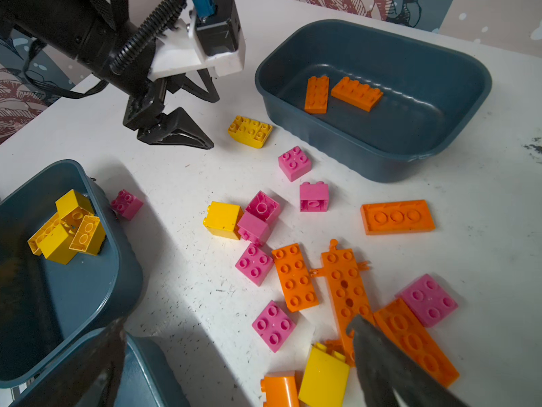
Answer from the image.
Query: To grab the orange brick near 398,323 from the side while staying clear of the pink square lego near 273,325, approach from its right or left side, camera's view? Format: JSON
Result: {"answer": "right"}
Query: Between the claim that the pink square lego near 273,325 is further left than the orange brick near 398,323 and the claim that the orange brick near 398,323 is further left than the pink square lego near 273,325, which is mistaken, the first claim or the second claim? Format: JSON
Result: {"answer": "the second claim"}
